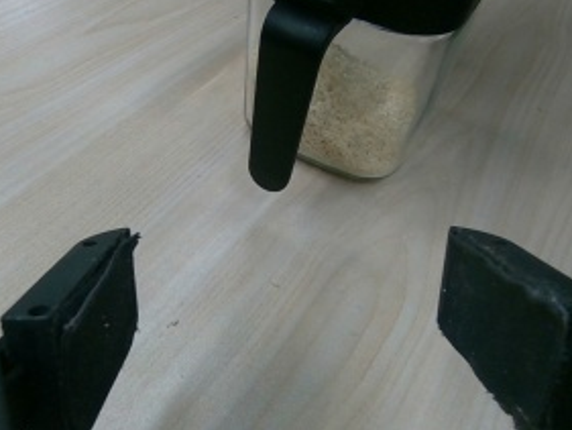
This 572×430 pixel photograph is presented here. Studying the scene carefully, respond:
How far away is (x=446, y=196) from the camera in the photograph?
0.186 metres

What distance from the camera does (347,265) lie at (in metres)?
0.160

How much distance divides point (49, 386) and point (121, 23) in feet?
0.756

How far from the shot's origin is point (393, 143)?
0.557ft

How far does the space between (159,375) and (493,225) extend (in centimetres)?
13.7

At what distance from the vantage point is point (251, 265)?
0.156 metres

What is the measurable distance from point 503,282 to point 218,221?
10.8cm

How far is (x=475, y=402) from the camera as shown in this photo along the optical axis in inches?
5.33

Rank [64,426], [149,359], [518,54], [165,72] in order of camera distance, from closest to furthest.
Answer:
1. [64,426]
2. [149,359]
3. [165,72]
4. [518,54]

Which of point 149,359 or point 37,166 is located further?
point 37,166

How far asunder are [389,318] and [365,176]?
60 mm

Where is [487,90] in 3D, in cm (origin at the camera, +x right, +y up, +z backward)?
(10.3, 6.4, -23.5)

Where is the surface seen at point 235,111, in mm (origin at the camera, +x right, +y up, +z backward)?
(-24, 48, -206)

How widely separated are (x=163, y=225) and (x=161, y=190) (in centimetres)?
1.7

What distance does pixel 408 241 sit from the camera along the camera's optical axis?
0.170 metres

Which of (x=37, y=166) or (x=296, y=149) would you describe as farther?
(x=37, y=166)

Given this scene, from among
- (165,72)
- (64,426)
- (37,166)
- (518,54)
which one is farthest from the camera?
(518,54)

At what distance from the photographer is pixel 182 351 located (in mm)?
134

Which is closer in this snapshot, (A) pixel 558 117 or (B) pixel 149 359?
(B) pixel 149 359

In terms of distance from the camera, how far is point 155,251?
0.155 metres

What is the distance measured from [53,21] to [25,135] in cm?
9.4

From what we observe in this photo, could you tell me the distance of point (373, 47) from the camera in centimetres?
14.0

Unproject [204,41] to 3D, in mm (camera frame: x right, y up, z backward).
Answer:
(-45, 94, -239)
